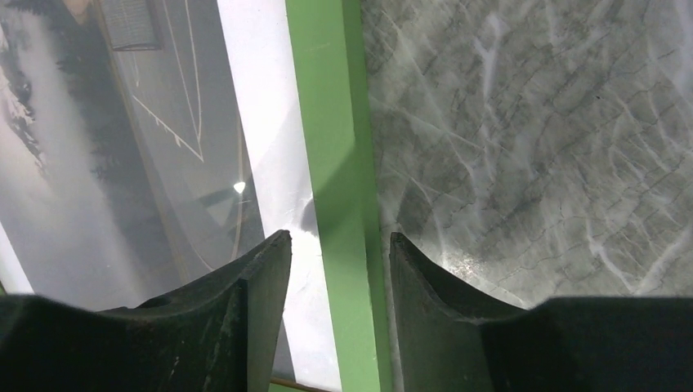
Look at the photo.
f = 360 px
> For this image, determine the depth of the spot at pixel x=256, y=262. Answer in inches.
4.1
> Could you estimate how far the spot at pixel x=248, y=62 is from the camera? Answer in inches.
5.7
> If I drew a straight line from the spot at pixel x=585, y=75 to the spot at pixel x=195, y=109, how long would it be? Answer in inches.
6.1
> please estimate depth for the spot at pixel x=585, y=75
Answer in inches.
4.5
